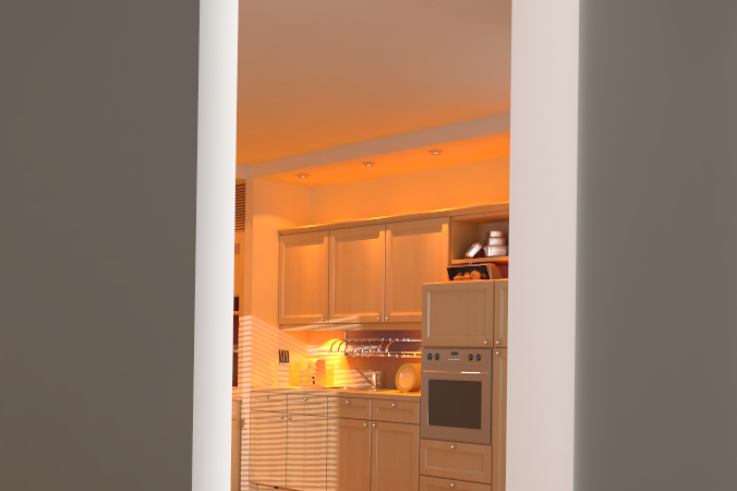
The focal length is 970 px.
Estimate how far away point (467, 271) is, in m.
6.28
